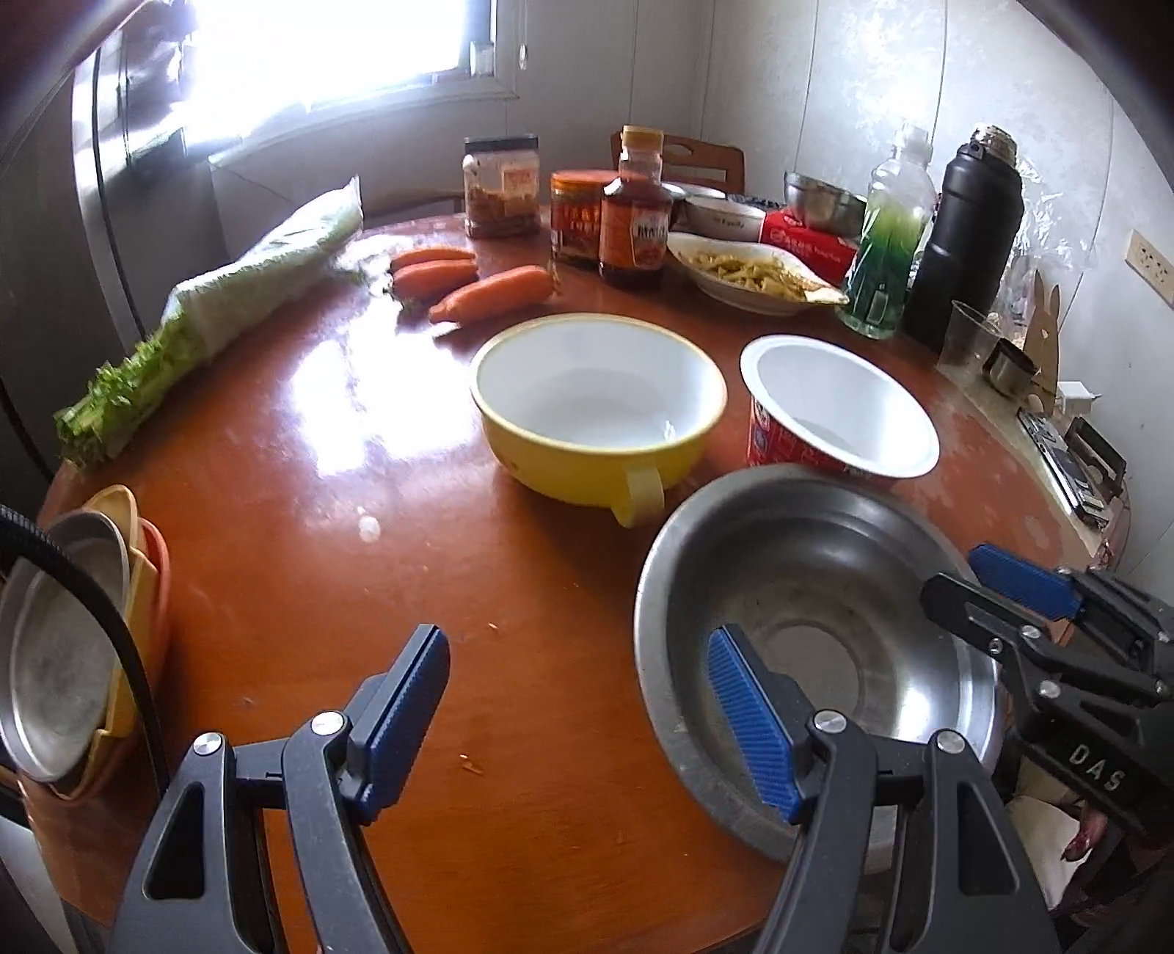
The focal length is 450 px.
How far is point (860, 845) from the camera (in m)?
0.04
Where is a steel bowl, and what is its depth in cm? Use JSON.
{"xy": [815, 624], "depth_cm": 16.4}
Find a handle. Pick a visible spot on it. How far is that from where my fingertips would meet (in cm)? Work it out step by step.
Where the fingertips would meet: at (581, 630), depth ≈ 13.1 cm
Handle: at (640, 497), depth ≈ 15.9 cm
Forward = object depth - fingertip depth = 15.9 - 13.1 = 2.8 cm
Right of the fingertips ≈ 2.1 cm
Down from the fingertips ≈ -4.0 cm
Straight-line distance = √(forward² + right² + down²) = √(2.8² + 2.1² + (-4.0)²) = 5.3 cm
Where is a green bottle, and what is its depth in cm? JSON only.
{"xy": [885, 250], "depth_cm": 29.3}
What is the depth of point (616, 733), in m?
0.14
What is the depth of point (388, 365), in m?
0.28
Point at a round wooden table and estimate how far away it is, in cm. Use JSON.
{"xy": [331, 529], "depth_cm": 18.6}
